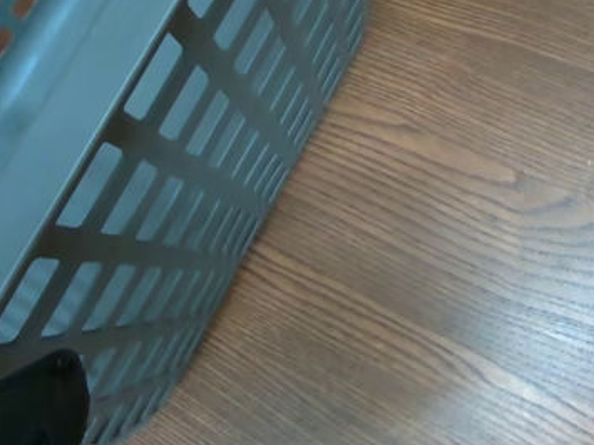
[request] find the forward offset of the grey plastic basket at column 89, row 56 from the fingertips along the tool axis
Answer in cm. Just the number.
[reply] 6.0
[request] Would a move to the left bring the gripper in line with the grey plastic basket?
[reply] Yes.
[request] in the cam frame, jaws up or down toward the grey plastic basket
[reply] up
